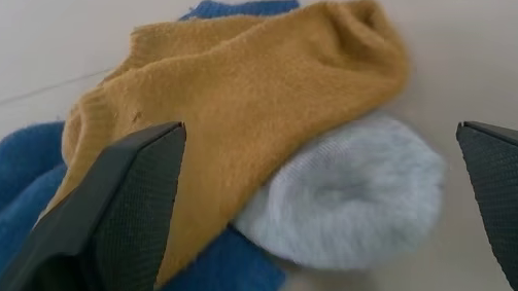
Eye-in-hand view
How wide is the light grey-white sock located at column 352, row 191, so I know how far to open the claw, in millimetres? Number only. 63
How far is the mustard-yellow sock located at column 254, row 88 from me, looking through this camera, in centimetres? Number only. 16.9
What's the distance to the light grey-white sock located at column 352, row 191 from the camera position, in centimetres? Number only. 13.3
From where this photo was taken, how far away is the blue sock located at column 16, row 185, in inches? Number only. 5.7
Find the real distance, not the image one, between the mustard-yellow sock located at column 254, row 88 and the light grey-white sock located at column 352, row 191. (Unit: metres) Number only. 0.061
